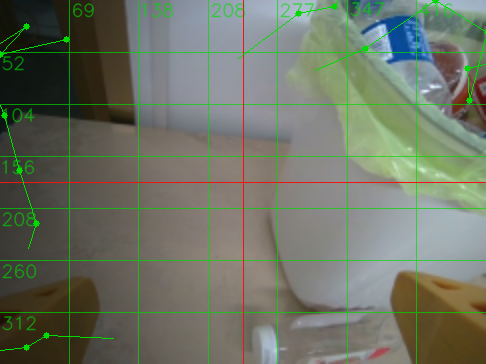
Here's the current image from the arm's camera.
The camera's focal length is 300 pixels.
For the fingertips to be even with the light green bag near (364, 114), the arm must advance 10.6 cm.
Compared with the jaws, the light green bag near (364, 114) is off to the right.
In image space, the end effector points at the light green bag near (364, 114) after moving up.
